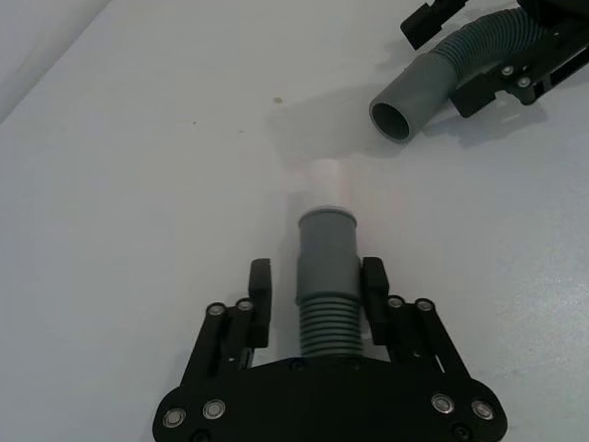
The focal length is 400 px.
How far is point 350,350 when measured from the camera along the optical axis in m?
0.14

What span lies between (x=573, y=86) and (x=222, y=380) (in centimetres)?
22.8

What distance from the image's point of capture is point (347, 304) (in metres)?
0.14

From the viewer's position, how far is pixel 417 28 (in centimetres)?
20.4

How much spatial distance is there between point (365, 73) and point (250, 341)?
176mm

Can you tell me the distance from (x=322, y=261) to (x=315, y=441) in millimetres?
73

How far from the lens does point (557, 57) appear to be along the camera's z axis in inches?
5.88

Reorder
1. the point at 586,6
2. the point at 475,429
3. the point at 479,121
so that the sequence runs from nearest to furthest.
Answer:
1. the point at 475,429
2. the point at 586,6
3. the point at 479,121

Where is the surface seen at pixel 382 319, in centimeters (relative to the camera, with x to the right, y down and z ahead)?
(3.0, 3.4, 13.4)

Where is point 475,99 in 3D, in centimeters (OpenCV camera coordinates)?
(8.0, -5.3, 17.2)

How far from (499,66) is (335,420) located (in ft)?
0.50

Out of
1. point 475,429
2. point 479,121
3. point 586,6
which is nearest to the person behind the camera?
point 475,429

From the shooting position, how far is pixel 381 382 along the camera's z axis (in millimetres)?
99

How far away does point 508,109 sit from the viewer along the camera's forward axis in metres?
0.21

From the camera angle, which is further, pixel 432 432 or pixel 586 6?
pixel 586 6

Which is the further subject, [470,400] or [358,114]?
[358,114]

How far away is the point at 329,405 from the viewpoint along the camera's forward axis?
9.4 centimetres

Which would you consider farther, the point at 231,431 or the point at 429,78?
the point at 429,78

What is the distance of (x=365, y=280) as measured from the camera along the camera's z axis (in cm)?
14.9

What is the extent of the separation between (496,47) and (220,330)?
0.559 feet

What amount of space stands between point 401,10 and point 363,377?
24.0 cm

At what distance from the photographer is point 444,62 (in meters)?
0.18

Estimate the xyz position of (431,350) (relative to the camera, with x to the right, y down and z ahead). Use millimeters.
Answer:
(43, 40, 121)
